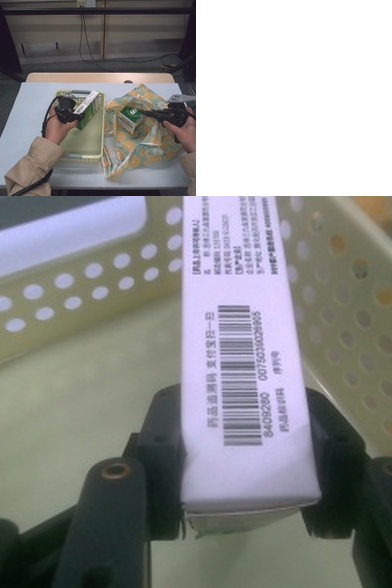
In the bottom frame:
Quick one: depth of the pale green perforated basket near (386, 360) in mm? Reply in plain English.
=> Estimated at 151mm.
For my depth test, please say which of the spot at (138, 412) and the spot at (255, 332) is the farther object. Reply in plain English.
=> The spot at (138, 412) is further away.
I want to know how far the spot at (173, 281) is from the camera. I need it in mm. Reply in plain English.
=> 207mm, roughly.
Depth of the spot at (362, 229) from the viewer in mm? Reply in plain English.
=> Depth: 138mm.
For this image, is the spot at (85, 441) less than 300mm away from the camera? Return a boolean.
=> true
I want to know how far the pale green perforated basket near (386, 360) is from the spot at (362, 229). I need it in mm. Reply in plain English.
=> Just about 55mm.
the depth at the spot at (45, 340) in mm? Reply in plain English.
=> Around 192mm.
